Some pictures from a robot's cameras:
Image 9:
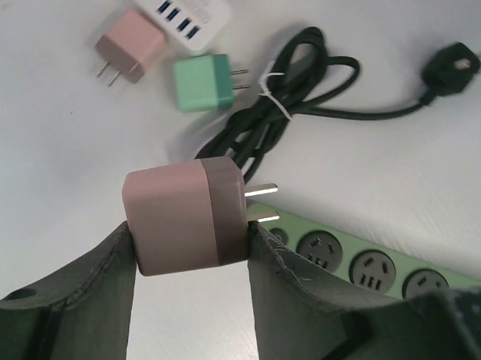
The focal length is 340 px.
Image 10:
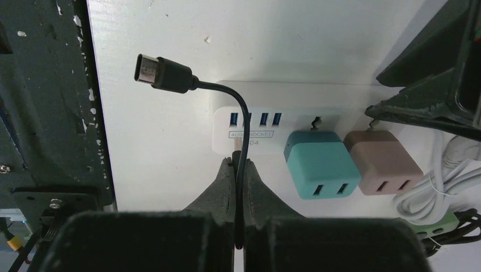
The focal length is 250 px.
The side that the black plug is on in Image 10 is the left.
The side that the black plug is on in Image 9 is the right.
